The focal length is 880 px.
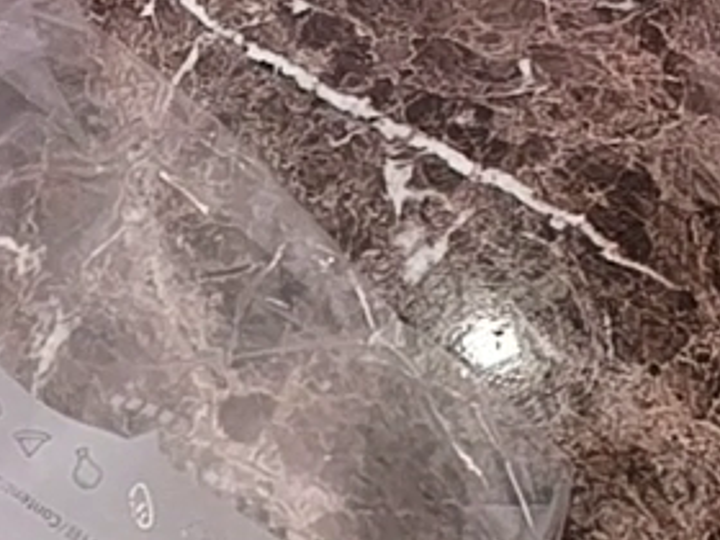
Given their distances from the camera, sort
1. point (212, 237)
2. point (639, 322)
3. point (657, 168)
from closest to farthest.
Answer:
point (639, 322), point (657, 168), point (212, 237)

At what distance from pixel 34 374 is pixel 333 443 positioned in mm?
108

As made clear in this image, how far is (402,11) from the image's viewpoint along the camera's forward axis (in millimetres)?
300

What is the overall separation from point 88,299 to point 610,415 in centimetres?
16.8

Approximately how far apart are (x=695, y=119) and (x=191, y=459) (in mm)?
174

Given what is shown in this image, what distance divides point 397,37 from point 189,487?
0.163m

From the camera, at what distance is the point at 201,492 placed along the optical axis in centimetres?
23.0

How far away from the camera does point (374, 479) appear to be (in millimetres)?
219

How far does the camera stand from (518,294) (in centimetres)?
23.3

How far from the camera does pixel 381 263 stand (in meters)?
0.251

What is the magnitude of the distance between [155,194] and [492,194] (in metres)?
0.115

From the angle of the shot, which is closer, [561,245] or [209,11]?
[561,245]

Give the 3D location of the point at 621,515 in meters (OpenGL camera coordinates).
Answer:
(0.062, -0.056, -0.196)

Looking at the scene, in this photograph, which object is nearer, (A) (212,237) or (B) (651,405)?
(B) (651,405)

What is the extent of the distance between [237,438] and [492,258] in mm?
86

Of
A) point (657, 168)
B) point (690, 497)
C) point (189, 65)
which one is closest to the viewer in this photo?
point (690, 497)

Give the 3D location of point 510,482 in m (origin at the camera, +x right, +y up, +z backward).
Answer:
(0.037, -0.051, -0.208)

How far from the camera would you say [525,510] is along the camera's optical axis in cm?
20.3

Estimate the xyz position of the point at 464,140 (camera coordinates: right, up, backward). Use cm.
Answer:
(3.1, 3.9, -26.4)

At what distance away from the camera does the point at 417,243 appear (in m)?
0.250

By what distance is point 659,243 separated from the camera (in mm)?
228

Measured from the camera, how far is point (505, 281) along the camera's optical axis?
236 mm

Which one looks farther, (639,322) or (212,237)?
(212,237)
